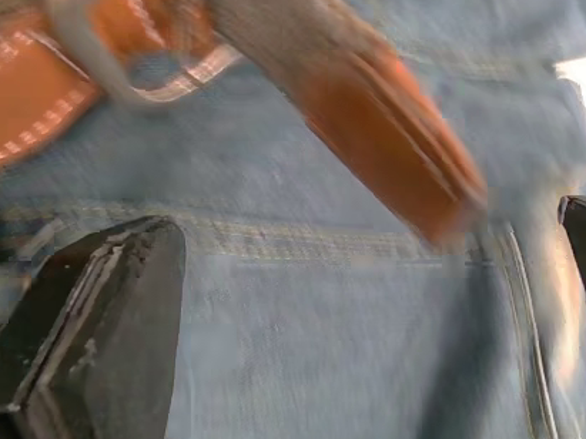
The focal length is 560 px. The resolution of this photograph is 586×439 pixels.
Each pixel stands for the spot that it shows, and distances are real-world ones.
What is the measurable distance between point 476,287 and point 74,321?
216mm

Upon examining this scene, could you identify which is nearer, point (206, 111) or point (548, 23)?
point (206, 111)

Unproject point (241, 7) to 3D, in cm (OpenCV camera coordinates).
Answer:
(-1.0, -4.1, 10.9)

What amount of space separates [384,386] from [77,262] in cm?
16.8

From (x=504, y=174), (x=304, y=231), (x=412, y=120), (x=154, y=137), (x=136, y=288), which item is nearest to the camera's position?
(x=136, y=288)

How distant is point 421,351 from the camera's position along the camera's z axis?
235 mm

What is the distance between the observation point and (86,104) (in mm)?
133

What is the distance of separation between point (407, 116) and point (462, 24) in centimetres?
21.6

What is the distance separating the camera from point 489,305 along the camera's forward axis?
25.2cm

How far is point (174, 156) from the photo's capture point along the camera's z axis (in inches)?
6.42

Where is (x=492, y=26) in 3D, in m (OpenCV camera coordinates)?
(0.112, -0.108, 0.306)

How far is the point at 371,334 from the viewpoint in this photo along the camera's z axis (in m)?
0.219

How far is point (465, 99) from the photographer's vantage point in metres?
0.273

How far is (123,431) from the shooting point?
0.070 metres

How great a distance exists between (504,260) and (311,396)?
0.394 feet

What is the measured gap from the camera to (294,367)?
0.193m

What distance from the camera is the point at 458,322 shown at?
247 millimetres

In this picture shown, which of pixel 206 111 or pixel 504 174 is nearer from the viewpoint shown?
pixel 206 111

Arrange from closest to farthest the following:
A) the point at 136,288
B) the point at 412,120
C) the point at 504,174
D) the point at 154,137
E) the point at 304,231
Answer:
the point at 136,288 → the point at 412,120 → the point at 154,137 → the point at 304,231 → the point at 504,174

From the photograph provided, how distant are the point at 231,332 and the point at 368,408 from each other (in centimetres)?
7.1

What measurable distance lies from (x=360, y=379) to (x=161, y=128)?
11.9cm

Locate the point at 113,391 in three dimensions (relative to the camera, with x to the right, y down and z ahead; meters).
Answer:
(-0.021, 0.020, 0.068)

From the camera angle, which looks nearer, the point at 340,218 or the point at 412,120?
the point at 412,120
